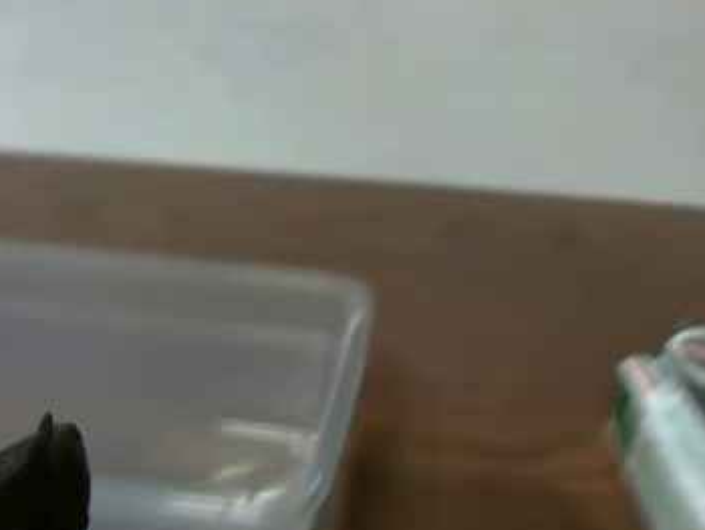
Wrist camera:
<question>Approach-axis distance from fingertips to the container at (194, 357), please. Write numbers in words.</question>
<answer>Eight inches.</answer>
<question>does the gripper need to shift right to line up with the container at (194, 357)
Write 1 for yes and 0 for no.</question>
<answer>0</answer>
